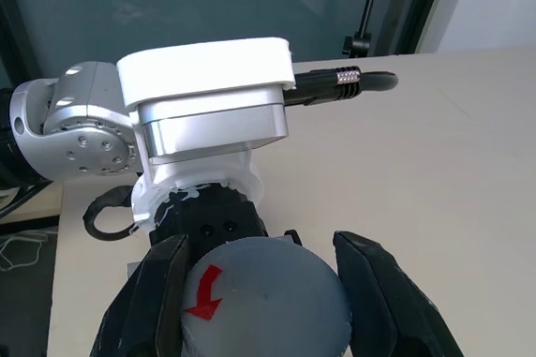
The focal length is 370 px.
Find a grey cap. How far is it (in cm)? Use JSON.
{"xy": [266, 304], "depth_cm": 10.1}
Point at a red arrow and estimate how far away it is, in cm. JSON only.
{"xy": [203, 291], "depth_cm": 10.3}
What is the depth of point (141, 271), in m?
0.097
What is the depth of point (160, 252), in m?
0.106
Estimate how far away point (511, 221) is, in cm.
43.9
